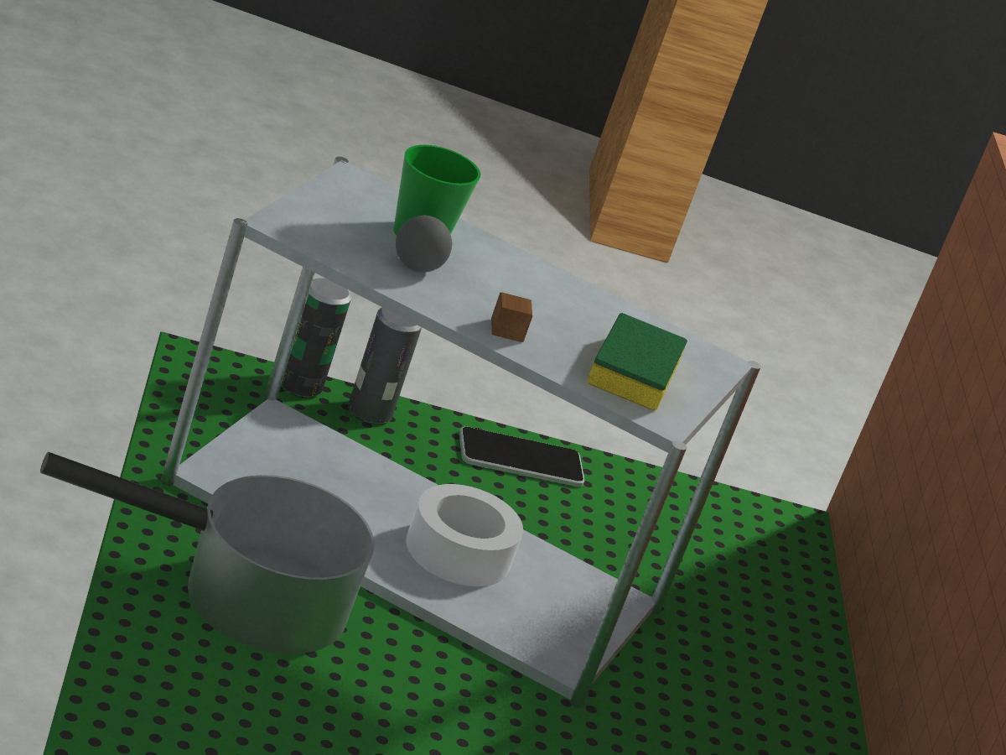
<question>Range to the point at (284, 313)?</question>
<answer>Around 15.1 ft.</answer>
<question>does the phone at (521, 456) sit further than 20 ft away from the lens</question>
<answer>No.</answer>
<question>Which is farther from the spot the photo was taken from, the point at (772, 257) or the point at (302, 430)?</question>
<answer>The point at (772, 257).</answer>
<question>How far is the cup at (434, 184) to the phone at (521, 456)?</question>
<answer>Around 1.6 ft.</answer>
